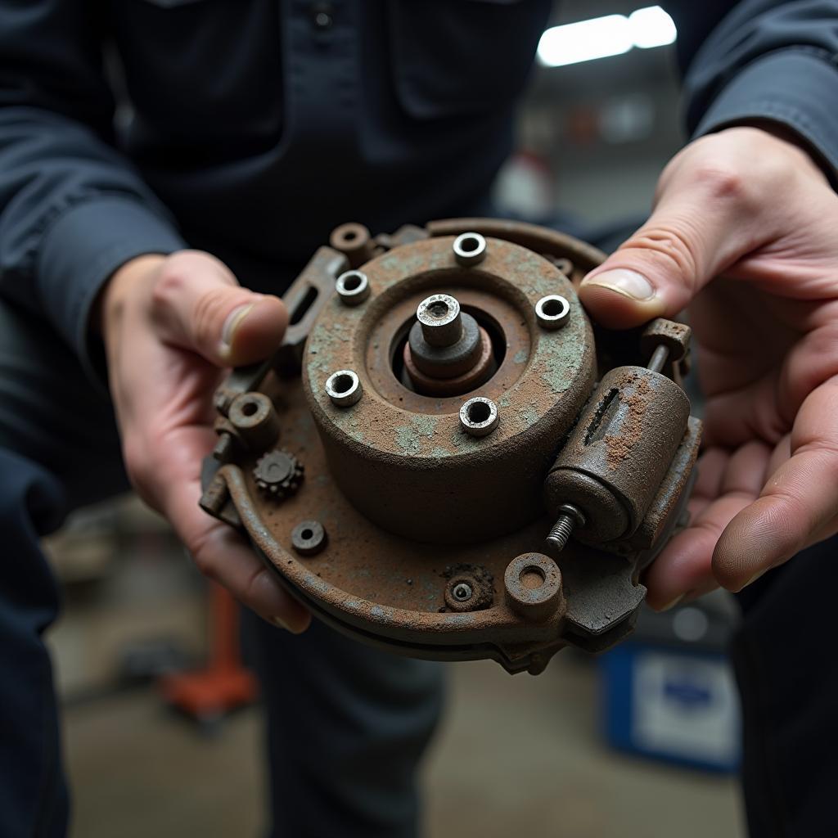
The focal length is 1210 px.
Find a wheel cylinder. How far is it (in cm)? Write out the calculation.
Location: (619, 452)
Edge pixels: (578, 537), (659, 373)
Size in pixels = sqrt((659 - 578)^2 + (537 - 373)^2) = 183 px
Real size ≈ 6.8 cm
Depth = focal length * real size / size in pixels = 1210 * 6.8 / 183 = 45.0 cm
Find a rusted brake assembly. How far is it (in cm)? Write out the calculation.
Location: (459, 447)
Edge pixels: (228, 380), (684, 511)
Size in pixels = sqrt((684 - 228)^2 + (511 - 380)^2) = 474 px
Real size ≈ 18.7 cm
Depth = focal length * real size / size in pixels = 1210 * 18.7 / 474 = 47.7 cm
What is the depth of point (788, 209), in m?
0.520
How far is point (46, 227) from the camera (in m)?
0.633
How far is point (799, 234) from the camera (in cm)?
51.9
